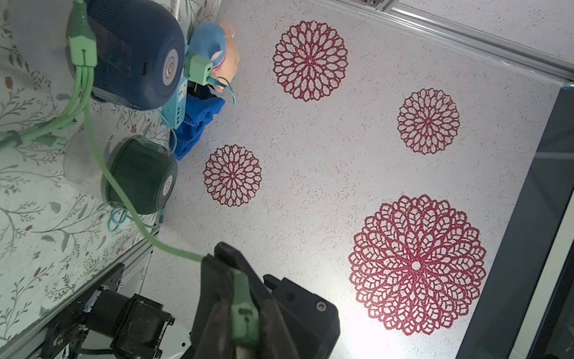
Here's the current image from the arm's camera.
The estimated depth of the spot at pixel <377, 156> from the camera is 79.9 cm.
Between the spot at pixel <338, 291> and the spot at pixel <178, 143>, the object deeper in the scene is the spot at pixel <338, 291>.
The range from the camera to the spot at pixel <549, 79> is 82.2 cm.
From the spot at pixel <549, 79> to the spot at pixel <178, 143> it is 100.7 cm.
